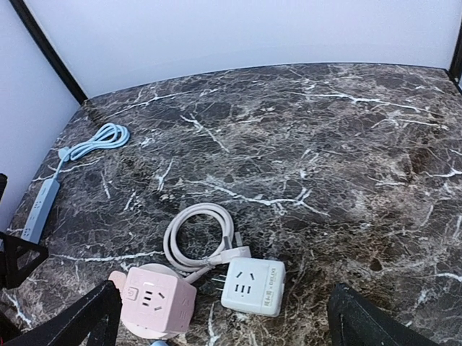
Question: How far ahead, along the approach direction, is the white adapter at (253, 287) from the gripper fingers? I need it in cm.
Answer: Looks like 9 centimeters.

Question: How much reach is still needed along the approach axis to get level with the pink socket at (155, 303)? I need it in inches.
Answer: 3 inches more.

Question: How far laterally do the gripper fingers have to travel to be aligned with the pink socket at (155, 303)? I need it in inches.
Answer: From here, 3 inches to the left.

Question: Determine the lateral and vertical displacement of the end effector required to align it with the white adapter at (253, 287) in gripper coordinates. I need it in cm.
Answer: The gripper should go 3 centimeters to the right and 11 centimeters down.

